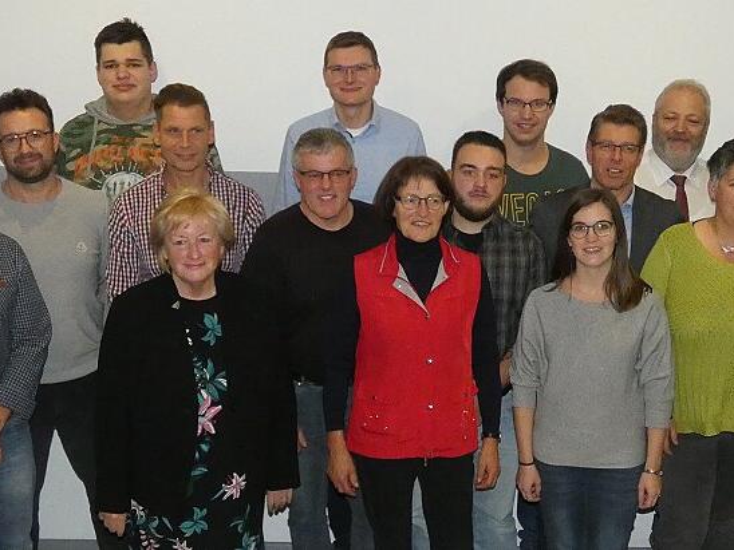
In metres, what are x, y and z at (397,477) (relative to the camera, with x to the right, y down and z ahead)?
(0.09, 0.61, 2.82)

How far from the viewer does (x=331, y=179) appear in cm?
306

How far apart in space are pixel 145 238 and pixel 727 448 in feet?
6.63

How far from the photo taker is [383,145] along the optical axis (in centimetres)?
386

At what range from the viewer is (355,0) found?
4265 millimetres

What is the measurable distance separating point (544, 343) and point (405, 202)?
616mm

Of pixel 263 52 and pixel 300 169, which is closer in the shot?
pixel 300 169

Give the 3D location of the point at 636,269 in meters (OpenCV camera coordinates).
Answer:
(0.95, -0.02, 3.27)

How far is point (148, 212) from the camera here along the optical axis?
3.16 m

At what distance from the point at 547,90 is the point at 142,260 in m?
1.64

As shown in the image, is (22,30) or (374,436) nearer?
(374,436)

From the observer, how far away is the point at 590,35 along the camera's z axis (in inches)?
169

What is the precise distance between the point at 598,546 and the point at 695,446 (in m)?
0.45

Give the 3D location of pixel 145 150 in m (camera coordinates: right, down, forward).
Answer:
(-0.85, -0.48, 3.64)

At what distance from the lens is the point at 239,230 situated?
3262 millimetres

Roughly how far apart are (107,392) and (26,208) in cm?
99

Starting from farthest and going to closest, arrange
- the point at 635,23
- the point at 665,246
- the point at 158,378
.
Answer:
the point at 635,23, the point at 665,246, the point at 158,378

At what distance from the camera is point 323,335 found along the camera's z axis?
306 centimetres

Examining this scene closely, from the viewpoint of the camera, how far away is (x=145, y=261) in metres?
3.13

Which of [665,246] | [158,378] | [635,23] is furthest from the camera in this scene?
[635,23]

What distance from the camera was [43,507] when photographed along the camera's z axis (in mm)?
4430

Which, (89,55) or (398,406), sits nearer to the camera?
(398,406)

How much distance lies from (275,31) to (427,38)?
695mm
